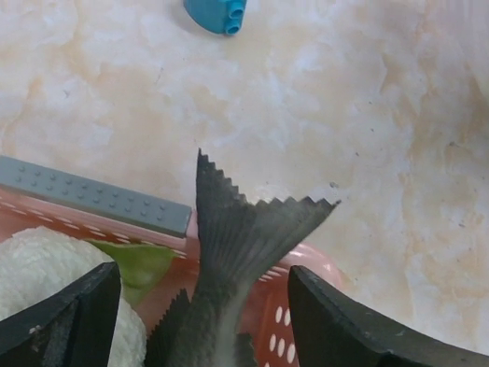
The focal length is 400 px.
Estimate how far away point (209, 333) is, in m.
0.146
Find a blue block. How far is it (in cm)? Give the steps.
Position in the image: (222, 22)
Opposite edges: (191, 17), (243, 17)
Apparent span = 243 - 191 = 52 px
True span ≈ 3.4 cm
Distance = focal length × true span / apparent span = 400 × 3.4 / 52 = 26.2 cm
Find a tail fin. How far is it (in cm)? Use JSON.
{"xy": [250, 232], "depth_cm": 13.4}
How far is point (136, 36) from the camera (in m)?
0.259
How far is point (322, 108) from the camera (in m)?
0.256
